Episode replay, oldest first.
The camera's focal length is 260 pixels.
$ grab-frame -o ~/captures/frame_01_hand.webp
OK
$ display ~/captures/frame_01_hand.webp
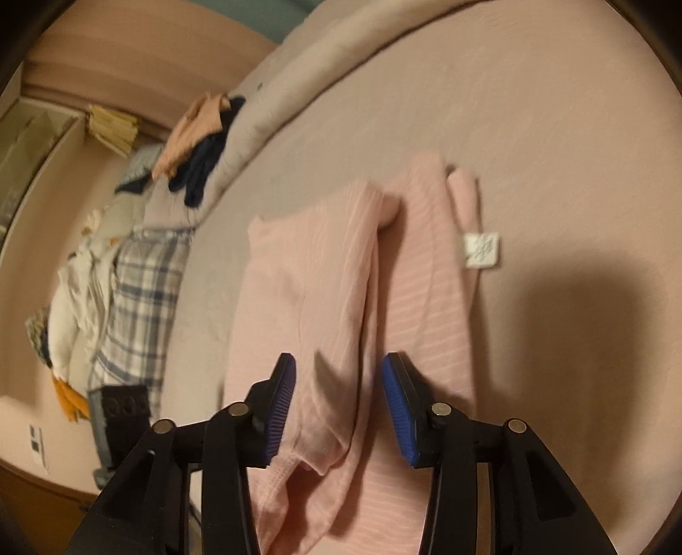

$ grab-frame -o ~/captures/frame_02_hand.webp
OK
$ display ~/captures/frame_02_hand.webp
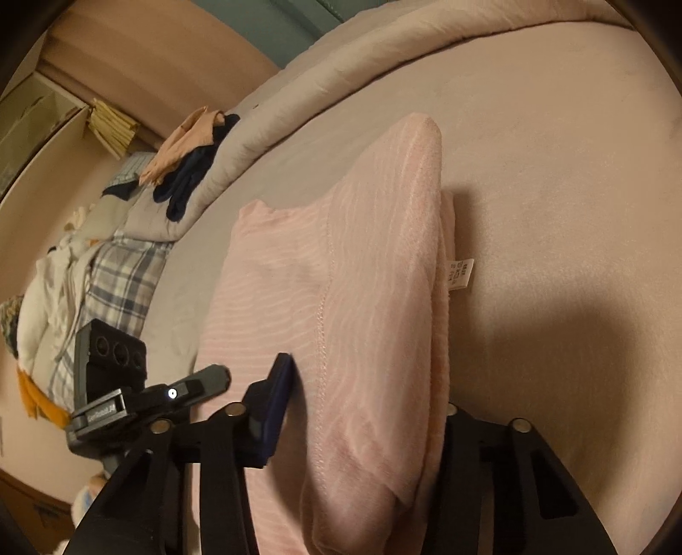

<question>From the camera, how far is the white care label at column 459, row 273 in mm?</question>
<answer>96 millimeters</answer>
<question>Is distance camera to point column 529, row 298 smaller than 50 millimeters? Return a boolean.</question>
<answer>False</answer>
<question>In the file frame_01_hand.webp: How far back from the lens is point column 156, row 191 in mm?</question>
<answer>613 millimeters</answer>
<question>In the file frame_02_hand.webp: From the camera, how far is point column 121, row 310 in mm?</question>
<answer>478 millimeters</answer>
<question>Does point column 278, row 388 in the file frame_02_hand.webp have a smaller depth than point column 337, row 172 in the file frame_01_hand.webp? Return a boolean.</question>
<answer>True</answer>
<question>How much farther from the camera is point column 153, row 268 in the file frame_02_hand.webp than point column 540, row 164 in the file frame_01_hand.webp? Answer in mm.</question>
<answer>479 millimeters</answer>
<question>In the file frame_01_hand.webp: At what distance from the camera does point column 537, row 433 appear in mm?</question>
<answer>63 millimeters</answer>
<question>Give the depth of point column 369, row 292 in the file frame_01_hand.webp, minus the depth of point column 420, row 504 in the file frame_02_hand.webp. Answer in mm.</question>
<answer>74 millimeters</answer>
